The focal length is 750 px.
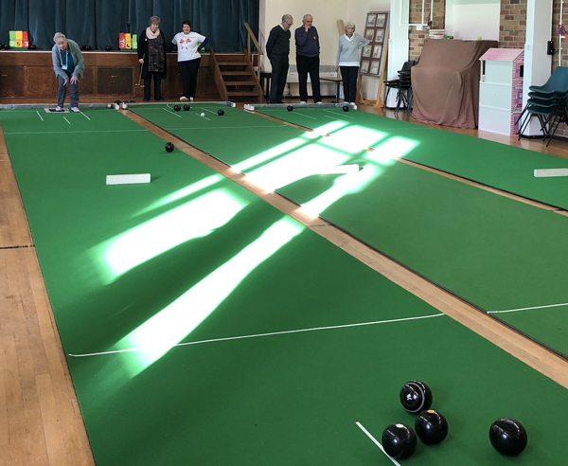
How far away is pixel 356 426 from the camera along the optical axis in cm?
234

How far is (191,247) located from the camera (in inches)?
169

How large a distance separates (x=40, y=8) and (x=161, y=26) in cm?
223

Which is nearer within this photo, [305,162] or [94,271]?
[94,271]

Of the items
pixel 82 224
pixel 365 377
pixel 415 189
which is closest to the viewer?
pixel 365 377

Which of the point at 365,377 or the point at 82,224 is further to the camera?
the point at 82,224

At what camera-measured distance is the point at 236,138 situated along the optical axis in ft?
28.8

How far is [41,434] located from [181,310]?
1104 millimetres

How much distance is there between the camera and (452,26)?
11.7 metres

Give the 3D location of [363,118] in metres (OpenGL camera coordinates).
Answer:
(1.18, 1.69, -11.02)

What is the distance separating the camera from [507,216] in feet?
16.8

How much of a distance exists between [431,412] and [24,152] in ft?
20.6

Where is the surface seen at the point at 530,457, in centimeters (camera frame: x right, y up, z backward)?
(72, -66, -219)

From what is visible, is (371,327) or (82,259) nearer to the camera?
(371,327)

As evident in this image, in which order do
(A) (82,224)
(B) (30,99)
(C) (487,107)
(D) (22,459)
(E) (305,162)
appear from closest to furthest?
(D) (22,459)
(A) (82,224)
(E) (305,162)
(C) (487,107)
(B) (30,99)

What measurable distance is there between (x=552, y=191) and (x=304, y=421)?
420 centimetres

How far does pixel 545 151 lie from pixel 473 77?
2.45m

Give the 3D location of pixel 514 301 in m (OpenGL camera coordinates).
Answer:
(1.06, -0.32, -3.43)

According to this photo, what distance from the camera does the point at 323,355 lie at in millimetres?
2854

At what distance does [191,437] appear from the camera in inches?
89.4

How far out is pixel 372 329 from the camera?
311cm

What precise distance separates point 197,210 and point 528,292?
247 centimetres

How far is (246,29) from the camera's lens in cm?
1477
